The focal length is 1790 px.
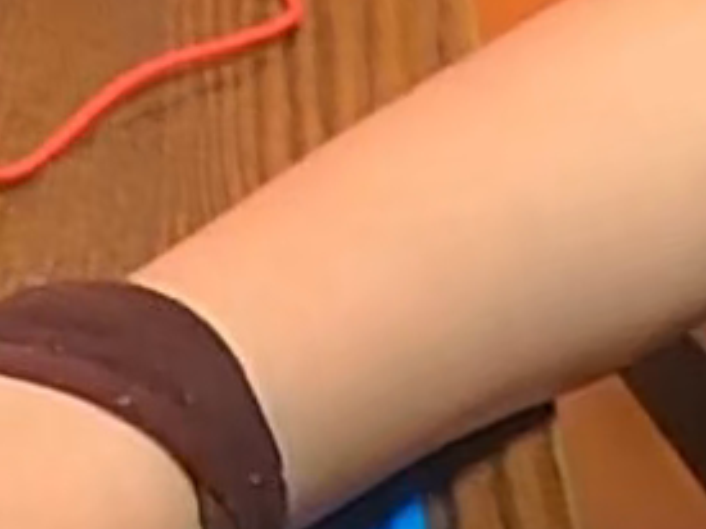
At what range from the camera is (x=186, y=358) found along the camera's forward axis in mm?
220

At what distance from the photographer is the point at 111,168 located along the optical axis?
0.37 m

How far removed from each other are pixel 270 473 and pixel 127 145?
171 mm

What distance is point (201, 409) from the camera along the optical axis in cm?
21.7

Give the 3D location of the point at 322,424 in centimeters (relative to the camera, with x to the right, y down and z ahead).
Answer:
(-0.4, 2.2, 24.7)

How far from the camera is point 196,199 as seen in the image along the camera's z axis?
36.4 cm

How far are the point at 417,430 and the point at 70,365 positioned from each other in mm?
63

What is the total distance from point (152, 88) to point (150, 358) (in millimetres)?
189

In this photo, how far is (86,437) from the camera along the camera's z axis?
21.3 centimetres

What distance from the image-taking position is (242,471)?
0.711 feet

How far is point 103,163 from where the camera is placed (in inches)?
14.58

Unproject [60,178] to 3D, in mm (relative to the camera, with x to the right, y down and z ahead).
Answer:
(-60, -18, 365)

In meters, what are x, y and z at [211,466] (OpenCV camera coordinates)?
(-0.017, 0.024, 0.216)

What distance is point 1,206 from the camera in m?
0.36

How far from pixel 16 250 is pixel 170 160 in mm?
44

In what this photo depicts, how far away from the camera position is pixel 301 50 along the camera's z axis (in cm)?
41.7
